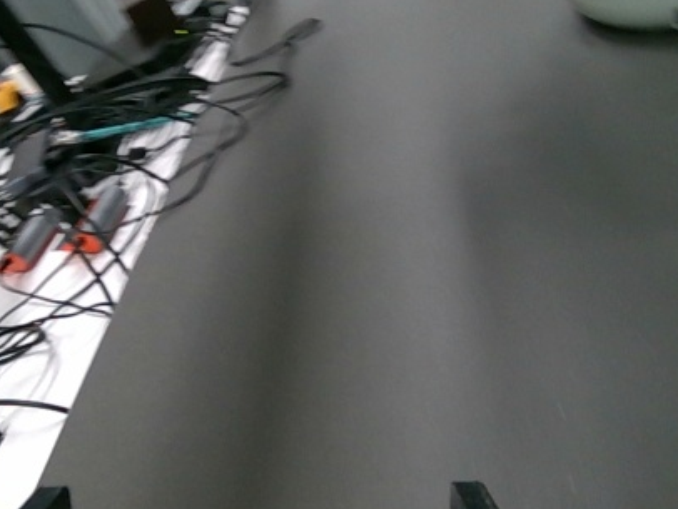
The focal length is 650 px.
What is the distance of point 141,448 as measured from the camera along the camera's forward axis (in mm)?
457

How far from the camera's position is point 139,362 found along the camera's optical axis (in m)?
0.533

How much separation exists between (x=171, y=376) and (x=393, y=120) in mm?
342

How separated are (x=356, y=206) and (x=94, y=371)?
0.272m

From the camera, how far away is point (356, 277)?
19.96 inches

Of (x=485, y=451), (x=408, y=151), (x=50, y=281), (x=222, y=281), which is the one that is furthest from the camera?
(x=50, y=281)

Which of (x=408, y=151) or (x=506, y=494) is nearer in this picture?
(x=506, y=494)

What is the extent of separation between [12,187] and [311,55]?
1.448 feet

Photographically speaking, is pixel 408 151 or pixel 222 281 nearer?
pixel 222 281

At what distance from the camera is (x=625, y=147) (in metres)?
0.499

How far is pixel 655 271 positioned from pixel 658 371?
2.99 inches

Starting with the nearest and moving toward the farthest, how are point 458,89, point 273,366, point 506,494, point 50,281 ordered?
point 506,494
point 273,366
point 458,89
point 50,281

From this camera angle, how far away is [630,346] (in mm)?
371

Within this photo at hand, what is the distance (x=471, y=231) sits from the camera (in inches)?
19.51

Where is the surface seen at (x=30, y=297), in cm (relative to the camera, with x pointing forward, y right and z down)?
(69.9, -34.3, 4.8)

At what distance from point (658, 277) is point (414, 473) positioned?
0.621ft

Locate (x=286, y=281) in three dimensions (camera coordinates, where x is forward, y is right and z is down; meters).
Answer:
(0.538, -0.044, 0.023)

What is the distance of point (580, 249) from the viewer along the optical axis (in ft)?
1.446

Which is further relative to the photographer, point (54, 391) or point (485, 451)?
point (54, 391)

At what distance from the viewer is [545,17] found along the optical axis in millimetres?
707

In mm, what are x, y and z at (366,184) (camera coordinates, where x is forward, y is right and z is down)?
(600, 24, -64)

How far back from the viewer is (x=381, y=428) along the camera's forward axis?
0.392 metres

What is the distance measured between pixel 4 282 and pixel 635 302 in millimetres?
683
